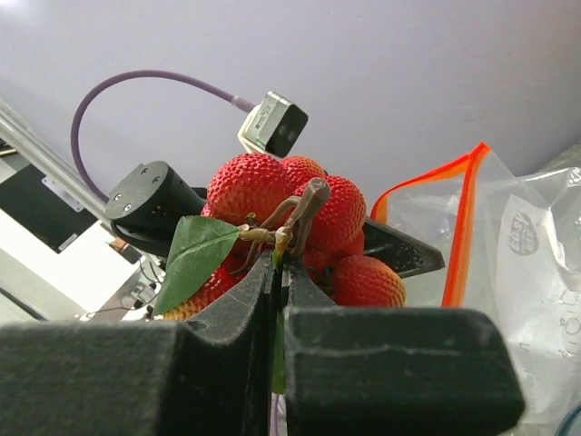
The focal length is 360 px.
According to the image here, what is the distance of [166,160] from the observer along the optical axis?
0.696 m

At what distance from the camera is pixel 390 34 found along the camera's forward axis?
0.598 metres

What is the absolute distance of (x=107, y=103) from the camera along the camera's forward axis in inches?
26.01

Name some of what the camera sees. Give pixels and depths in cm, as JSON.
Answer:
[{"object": "green leaf", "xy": [195, 255], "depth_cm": 13.8}, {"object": "food", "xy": [273, 186], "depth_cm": 14.7}]

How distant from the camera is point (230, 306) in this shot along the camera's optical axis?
0.088 metres

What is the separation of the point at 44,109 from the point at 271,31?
0.459m

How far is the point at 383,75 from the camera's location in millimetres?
624

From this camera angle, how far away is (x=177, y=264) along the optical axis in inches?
5.50

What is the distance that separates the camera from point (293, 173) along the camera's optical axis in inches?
6.29

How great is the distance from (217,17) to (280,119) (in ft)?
1.445

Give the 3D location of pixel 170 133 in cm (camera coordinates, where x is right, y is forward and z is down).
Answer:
(-24.1, 67.5, -15.6)

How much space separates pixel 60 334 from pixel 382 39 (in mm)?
669

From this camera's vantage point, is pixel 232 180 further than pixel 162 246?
No

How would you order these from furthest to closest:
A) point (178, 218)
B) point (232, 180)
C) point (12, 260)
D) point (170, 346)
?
point (12, 260) → point (178, 218) → point (232, 180) → point (170, 346)

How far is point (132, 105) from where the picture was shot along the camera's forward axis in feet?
2.164

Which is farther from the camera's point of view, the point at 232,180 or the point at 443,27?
the point at 443,27

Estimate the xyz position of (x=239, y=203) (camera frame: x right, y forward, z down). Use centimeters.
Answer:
(-2.4, 14.5, -0.5)

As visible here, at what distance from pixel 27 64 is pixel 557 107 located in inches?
37.84
